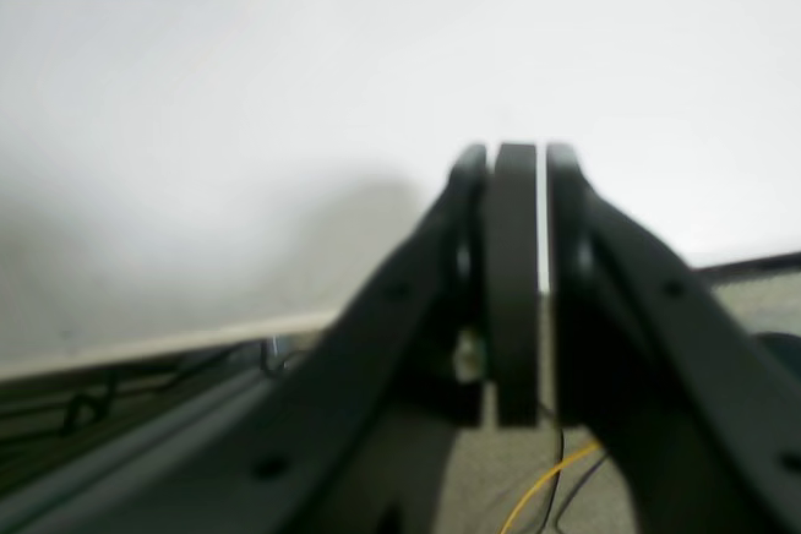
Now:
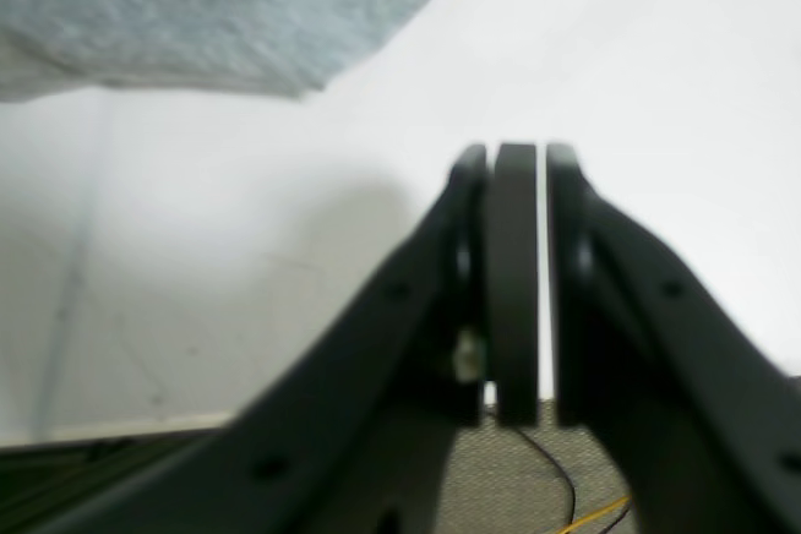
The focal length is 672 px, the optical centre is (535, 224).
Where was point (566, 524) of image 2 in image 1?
[556, 463]
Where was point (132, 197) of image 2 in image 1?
[8, 119]
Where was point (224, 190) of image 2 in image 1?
[109, 104]
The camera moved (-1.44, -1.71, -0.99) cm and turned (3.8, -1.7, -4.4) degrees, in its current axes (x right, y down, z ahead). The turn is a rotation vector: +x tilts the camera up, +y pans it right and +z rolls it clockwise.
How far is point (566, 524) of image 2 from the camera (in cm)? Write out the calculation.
Match in image 1: (556, 463)
Lens distortion: small
Without the rotation = (556, 463) rotated by (-3.8, 1.7, 4.4) degrees = (556, 516)
Shift in x = 556 - 566 = -10 px
Pixels from centre = 556 - 535 = 21 px
Depth = (focal length * move right - pixels from centre * move ahead) / shift = (672 * (-1.44) - 21 * (-0.99)) / (-10) = (-967.68 - (-20.79)) / (-10) = -946.89 / (-10) = 94.7 cm
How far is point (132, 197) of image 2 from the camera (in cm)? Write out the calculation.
Match in image 1: (8, 119)
Lens distortion: small
Without the rotation = (8, 119) rotated by (-3.8, 1.7, 4.4) degrees = (52, 128)
Shift in x = 52 - 132 = -80 px
Pixels from centre = 52 - 535 = -483 px
Depth = (focal length * move right - pixels from centre * move ahead) / shift = (672 * (-1.44) - (-483) * (-0.99)) / (-80) = (-967.68 - 478.17) / (-80) = -1445.85 / (-80) = 18.1 cm
